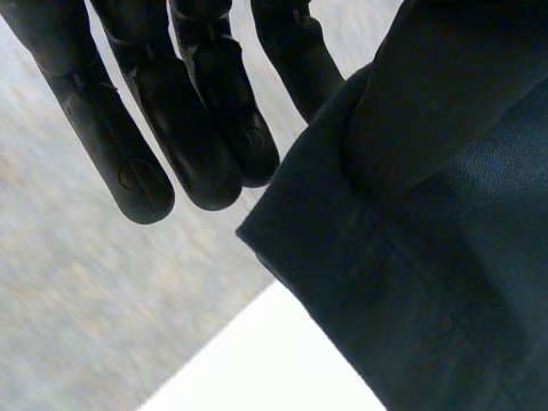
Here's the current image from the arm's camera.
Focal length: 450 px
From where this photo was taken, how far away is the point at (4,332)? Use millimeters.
622 millimeters from the camera.
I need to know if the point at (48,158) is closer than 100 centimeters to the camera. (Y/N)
Y
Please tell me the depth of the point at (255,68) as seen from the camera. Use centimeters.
The point at (255,68) sits about 74.3 centimeters away.
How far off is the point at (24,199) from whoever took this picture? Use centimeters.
About 62.5 centimeters from the camera.
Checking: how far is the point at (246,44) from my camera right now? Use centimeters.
The point at (246,44) sits about 73.6 centimeters away.
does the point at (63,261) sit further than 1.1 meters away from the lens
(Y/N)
N
